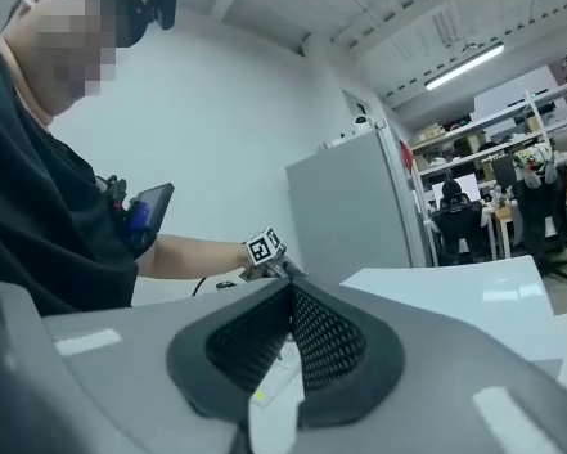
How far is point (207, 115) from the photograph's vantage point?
844 millimetres

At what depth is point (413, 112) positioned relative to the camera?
8.273 ft

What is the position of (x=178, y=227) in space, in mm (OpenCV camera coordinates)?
(-424, 12, 751)

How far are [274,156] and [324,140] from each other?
0.52 meters

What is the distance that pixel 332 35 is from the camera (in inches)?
49.90

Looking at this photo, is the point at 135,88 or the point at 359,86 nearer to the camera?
the point at 135,88

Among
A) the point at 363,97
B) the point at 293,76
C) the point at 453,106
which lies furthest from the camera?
the point at 453,106

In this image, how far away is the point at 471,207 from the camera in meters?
1.33

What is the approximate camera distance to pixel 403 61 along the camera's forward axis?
164.2 centimetres

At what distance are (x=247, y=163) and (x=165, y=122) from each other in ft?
1.45

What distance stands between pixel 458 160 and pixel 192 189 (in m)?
3.06

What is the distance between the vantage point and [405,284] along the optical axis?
1.252 feet

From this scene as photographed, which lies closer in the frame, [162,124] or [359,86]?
[162,124]

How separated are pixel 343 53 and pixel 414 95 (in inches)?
67.05

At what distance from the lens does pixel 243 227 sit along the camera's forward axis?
915 millimetres

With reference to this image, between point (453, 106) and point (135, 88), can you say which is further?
point (453, 106)

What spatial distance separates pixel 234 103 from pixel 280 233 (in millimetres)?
766

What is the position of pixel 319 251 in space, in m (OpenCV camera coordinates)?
(0.165, 0.115, 0.904)

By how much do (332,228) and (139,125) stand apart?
954 mm

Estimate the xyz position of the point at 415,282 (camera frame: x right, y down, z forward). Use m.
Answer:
(0.279, 0.130, 0.372)

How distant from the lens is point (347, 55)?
1.45m

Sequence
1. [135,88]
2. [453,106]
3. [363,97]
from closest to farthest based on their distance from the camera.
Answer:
[135,88]
[363,97]
[453,106]

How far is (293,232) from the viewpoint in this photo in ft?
3.53
